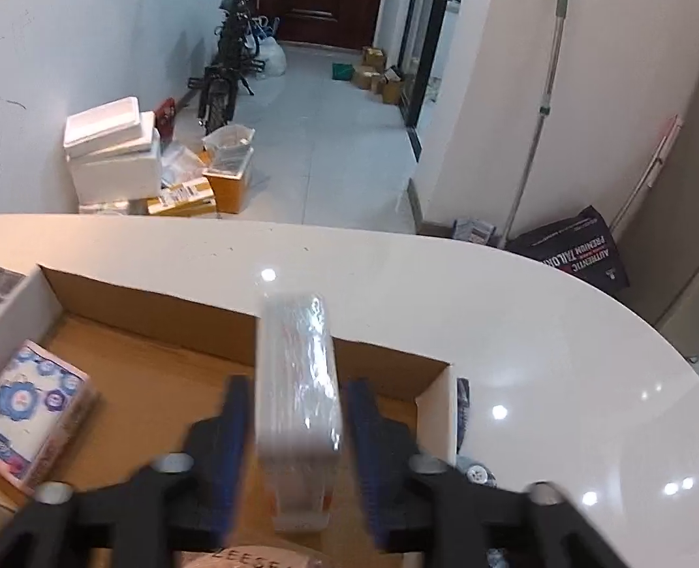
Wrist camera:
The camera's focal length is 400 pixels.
1. What's the camera's distance to the glossy worktop at (557, 345)?
(A) 0.29 meters
(B) 0.09 meters
(C) 0.53 meters
(D) 0.16 meters
A
2. How far from the camera would you say pixel (159, 6) is?
(A) 0.80 meters
(B) 1.40 meters
(C) 2.45 meters
(D) 4.28 meters
B
3. Kindly provide the distance between the glossy worktop at (557, 345) and pixel (584, 400).
(A) 0.05 meters
(B) 0.02 meters
(C) 0.03 meters
(D) 0.09 meters
A
